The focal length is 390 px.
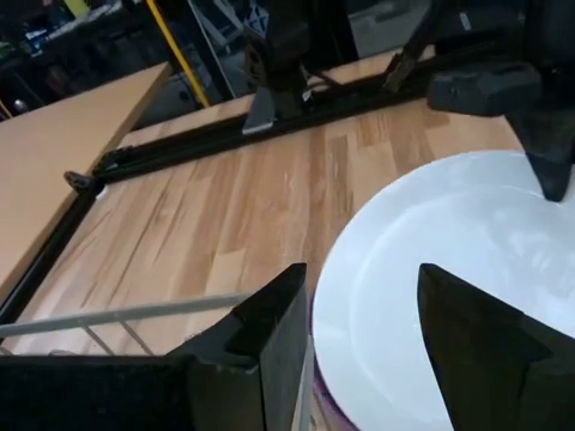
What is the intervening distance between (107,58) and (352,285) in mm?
2349

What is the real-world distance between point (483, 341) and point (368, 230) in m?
0.230

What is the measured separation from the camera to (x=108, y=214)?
61.9 centimetres

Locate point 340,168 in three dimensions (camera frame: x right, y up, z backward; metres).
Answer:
(0.067, 0.059, -0.482)

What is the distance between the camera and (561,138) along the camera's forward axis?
22.4 cm

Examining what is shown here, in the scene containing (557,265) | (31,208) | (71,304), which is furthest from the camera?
(31,208)

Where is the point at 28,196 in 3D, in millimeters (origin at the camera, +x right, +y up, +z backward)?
(-515, 37, -811)

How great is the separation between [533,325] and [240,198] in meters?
0.467

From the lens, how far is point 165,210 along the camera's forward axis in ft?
1.857

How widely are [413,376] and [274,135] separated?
1.413ft

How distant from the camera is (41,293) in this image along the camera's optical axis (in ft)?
1.738

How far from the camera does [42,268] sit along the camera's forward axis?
563 millimetres

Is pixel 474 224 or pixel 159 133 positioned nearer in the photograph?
pixel 474 224

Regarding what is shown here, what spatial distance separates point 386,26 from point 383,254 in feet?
8.421

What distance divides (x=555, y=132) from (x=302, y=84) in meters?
0.391

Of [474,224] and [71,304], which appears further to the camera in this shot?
[71,304]

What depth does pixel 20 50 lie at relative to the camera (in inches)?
75.28

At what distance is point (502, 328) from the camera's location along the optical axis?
0.064 m

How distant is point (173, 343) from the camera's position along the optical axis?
383mm

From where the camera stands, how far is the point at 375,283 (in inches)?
11.41

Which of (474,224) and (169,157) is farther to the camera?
(169,157)

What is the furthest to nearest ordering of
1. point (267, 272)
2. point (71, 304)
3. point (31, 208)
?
point (31, 208) > point (71, 304) > point (267, 272)

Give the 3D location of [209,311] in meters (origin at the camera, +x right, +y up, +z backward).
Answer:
(-0.078, -0.096, -0.393)
